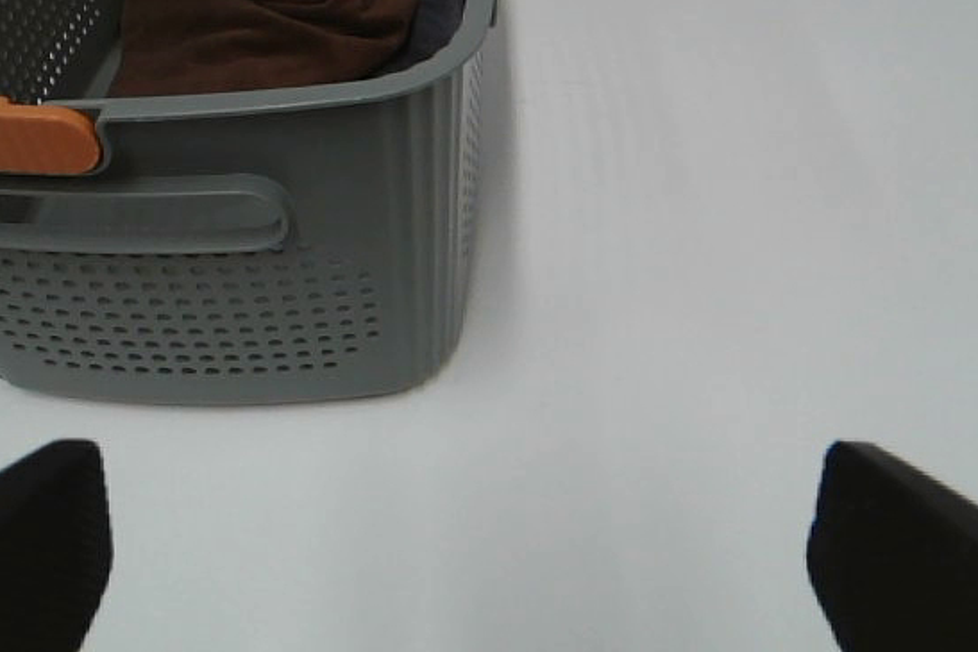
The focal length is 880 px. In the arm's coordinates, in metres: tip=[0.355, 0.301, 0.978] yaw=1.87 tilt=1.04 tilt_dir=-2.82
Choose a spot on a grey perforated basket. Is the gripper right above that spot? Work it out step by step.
Grey perforated basket: at (219, 292)
Where the gripper would land: below the image
Offset right in the image: about -0.089 m
Offset up in the image: about 0.142 m
Image right, in the arm's axes = (cos(yaw), sin(yaw)) = (cos(1.87), sin(1.87)) = (-0.295, 0.956)
Image up, in the arm's axes = (-sin(yaw), cos(yaw)) = (-0.956, -0.295)
Move = offset right * image right + offset up * image up = -0.089 * (-0.295, 0.956) + 0.142 * (-0.956, -0.295) = (-0.109, -0.127) m
Goal = tip + move = (0.355, 0.301) + (-0.109, -0.127) = (0.246, 0.174) m
Distance to move = sqrt((-0.109)^2 + (-0.127)^2) = 0.167 m
Lined up (within 0.02 m)? 0.167 >= 0.02, so no
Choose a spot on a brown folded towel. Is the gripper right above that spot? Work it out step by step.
Brown folded towel: at (265, 6)
Where the gripper would land: below the image
Offset right in the image: about -0.113 m
Offset up in the image: about 0.373 m
Image right, in the arm's axes = (cos(yaw), sin(yaw)) = (cos(1.87), sin(1.87)) = (-0.295, 0.956)
Image up, in the arm's axes = (-sin(yaw), cos(yaw)) = (-0.956, -0.295)
Move = offset right * image right + offset up * image up = -0.113 * (-0.295, 0.956) + 0.373 * (-0.956, -0.295) = (-0.323, -0.218) m
Goal = tip + move = (0.355, 0.301) + (-0.323, -0.218) = (0.032, 0.083) m
Distance to move = sqrt((-0.323)^2 + (-0.218)^2) = 0.390 m
Lined up (within 0.02 m)? 0.390 >= 0.02, so no
